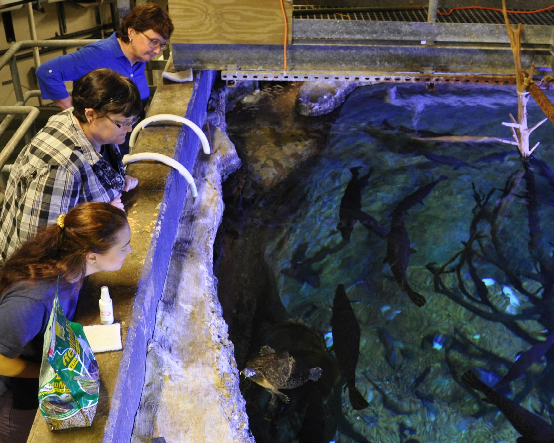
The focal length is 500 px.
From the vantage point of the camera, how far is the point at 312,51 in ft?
17.5

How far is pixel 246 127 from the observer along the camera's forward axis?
6.35 meters

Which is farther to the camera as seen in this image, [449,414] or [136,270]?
[449,414]

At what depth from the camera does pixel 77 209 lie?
6.89 feet

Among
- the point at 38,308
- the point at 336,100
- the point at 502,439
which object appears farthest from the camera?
the point at 336,100

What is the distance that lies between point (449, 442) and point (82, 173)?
2.84m

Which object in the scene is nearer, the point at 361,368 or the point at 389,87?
the point at 361,368

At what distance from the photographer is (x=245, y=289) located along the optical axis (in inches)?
165

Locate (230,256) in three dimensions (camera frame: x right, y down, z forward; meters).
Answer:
(-0.42, 0.32, 4.50)

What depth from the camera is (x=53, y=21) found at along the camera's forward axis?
9062mm

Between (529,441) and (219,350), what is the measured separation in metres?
2.12

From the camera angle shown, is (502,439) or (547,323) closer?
(502,439)

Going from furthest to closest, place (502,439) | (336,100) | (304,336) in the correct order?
(336,100) → (304,336) → (502,439)

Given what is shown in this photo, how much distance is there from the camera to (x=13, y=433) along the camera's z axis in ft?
7.30

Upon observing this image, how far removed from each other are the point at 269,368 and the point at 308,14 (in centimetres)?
414

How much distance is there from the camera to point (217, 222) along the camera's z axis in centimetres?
449

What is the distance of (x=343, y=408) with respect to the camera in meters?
3.48

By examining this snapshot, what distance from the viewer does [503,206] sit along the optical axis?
5.16 metres

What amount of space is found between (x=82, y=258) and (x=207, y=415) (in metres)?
1.24

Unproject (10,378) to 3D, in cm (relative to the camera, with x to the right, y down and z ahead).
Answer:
(-117, 69, 221)

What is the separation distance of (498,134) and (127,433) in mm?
5464

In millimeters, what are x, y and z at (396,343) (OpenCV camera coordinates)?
(922, 940, 3877)

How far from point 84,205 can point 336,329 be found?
2.42 meters
